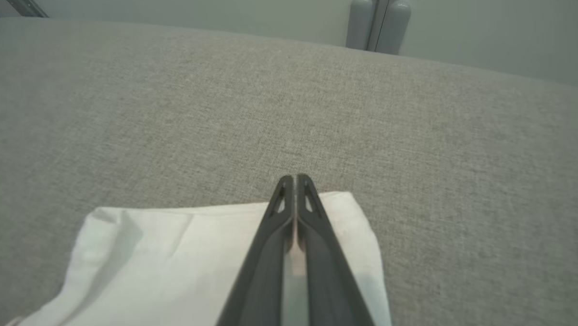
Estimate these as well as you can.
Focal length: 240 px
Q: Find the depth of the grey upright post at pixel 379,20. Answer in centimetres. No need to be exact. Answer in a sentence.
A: The camera sees the grey upright post at pixel 379,20 at a depth of 43 cm.
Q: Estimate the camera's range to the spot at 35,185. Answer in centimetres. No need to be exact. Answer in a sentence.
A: The camera sees the spot at 35,185 at a depth of 13 cm.
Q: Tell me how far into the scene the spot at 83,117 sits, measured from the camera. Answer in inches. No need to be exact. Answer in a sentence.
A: Along the camera's viewing axis, the spot at 83,117 is 6 in out.
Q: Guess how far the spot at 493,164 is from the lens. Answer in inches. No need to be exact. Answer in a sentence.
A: Along the camera's viewing axis, the spot at 493,164 is 5 in out.
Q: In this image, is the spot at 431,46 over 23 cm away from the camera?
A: yes
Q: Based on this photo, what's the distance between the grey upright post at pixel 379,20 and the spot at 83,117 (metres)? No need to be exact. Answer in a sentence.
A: The distance of the grey upright post at pixel 379,20 from the spot at 83,117 is about 0.47 m.
